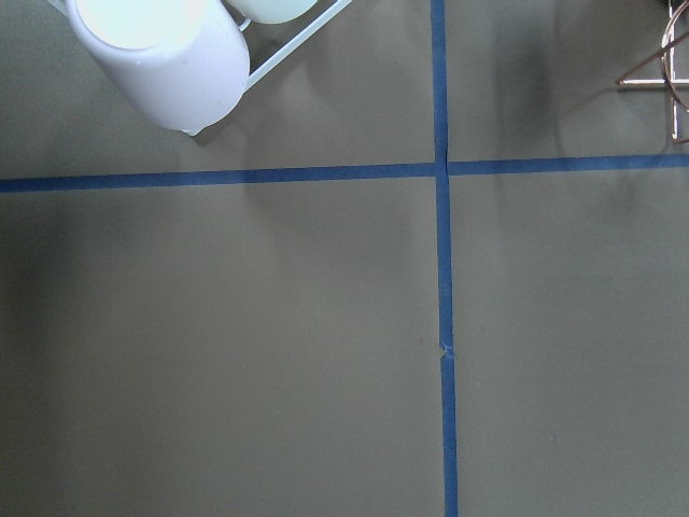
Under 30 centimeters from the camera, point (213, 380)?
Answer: No
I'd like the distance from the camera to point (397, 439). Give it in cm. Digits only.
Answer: 37.6
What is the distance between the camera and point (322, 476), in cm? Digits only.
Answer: 37.8
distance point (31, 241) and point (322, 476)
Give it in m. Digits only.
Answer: 0.281
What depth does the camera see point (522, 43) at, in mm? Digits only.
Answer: 363
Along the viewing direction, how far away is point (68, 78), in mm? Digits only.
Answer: 370
